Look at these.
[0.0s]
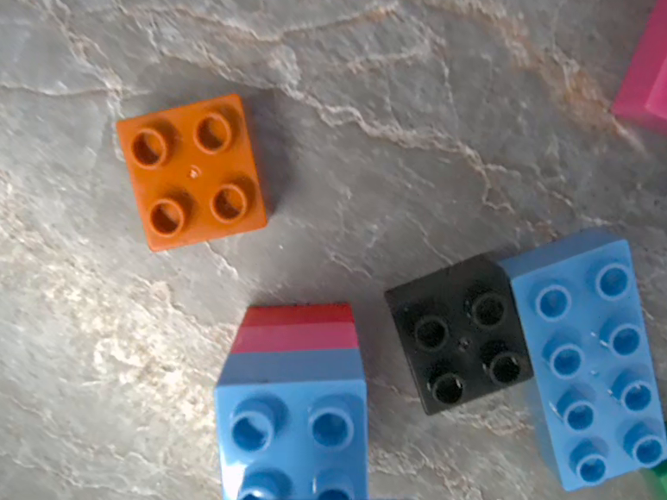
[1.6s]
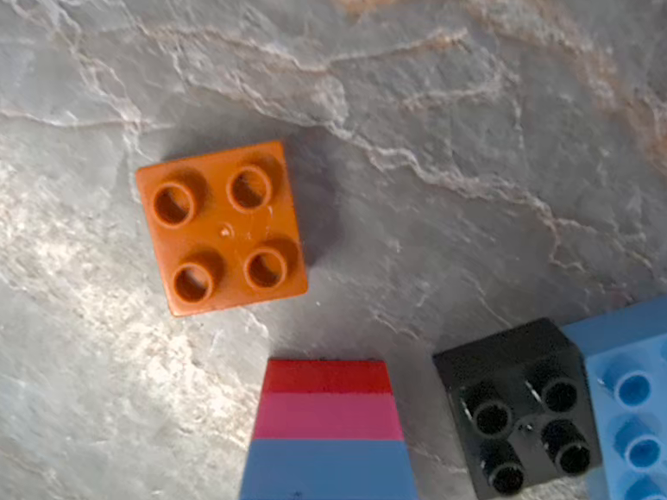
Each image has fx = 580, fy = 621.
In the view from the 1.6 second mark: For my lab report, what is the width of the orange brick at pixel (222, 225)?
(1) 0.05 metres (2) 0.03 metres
2
